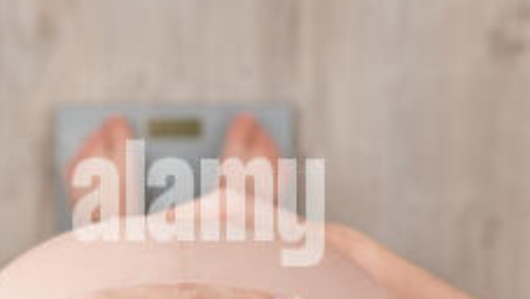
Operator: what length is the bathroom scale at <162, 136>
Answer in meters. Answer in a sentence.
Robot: Along its longest axis, the bathroom scale at <162, 136> measures 0.3 m.
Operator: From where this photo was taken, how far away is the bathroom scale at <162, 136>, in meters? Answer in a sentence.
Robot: The distance from the camera to the bathroom scale at <162, 136> is 1.6 m.
